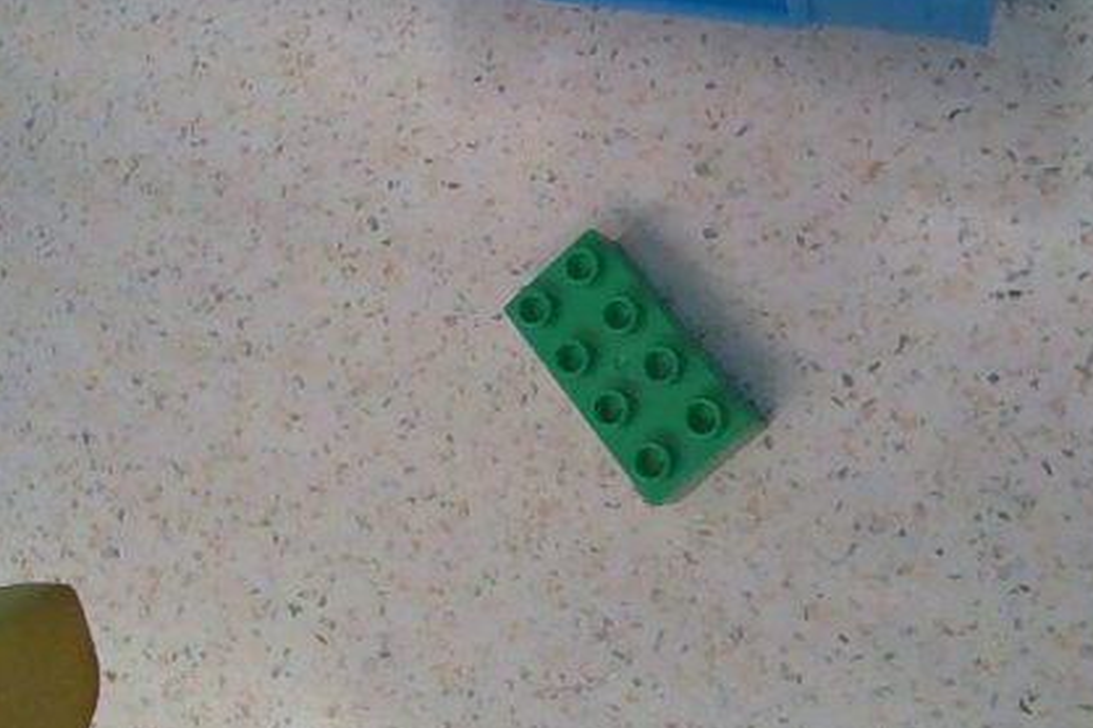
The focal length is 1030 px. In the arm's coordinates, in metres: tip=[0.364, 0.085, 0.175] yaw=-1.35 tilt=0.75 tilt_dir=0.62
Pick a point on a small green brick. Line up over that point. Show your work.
Small green brick: at (635, 373)
Where the gripper would land: (835, 538)
Offset right in the image ≈ -0.042 m
Offset up in the image ≈ 0.039 m
Image right, in the arm's axes = (cos(yaw), sin(yaw)) = (cos(-1.35), sin(-1.35)) = (0.219, -0.976)
Image up, in the arm's axes = (-sin(yaw), cos(yaw)) = (0.976, 0.219)
Move = offset right × image right + offset up × image up = -0.042 × (0.219, -0.976) + 0.039 × (0.976, 0.219) = (0.029, 0.050) m
Target = tip + move = (0.364, 0.085) + (0.029, 0.050) = (0.393, 0.135) m
Distance to move = √(0.029² + 0.050²) = 0.058 m
Lined up before the move (within 0.02 m)? 0.058 ≥ 0.02, so no
